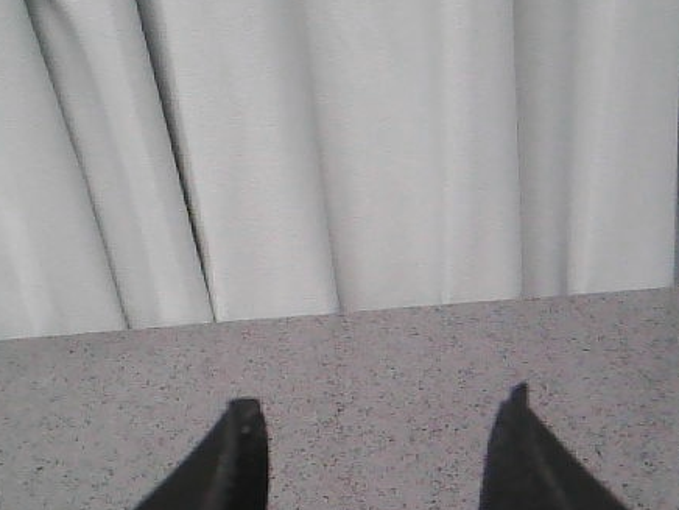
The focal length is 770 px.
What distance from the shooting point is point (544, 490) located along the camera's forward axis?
0.284ft

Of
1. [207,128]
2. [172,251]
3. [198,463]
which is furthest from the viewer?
[172,251]

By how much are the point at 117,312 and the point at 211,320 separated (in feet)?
0.250

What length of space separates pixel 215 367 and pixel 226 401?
0.143ft

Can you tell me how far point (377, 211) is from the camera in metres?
0.647

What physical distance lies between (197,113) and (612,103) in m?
0.313

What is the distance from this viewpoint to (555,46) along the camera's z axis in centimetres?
57.7

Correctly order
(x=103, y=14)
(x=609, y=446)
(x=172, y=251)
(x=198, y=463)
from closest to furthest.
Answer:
(x=198, y=463)
(x=609, y=446)
(x=103, y=14)
(x=172, y=251)

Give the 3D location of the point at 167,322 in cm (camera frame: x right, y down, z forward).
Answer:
(-14.5, 5.6, 65.9)

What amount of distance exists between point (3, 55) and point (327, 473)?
1.194 ft

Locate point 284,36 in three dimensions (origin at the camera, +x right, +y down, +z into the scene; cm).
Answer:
(-4.0, -15.8, 55.7)

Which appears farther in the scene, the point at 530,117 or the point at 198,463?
the point at 530,117

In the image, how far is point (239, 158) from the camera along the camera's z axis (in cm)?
58.5

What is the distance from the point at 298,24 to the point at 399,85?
3.54 inches

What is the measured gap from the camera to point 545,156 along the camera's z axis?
0.621 metres

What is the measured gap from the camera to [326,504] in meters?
0.474

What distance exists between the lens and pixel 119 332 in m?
0.656

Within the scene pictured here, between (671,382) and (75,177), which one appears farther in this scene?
(75,177)

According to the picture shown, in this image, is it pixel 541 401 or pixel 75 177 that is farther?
pixel 75 177

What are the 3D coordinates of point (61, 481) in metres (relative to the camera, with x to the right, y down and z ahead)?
(-0.178, 0.145, 0.511)

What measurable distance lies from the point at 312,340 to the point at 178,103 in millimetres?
212

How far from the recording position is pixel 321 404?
55.6 centimetres

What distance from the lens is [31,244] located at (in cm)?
62.0
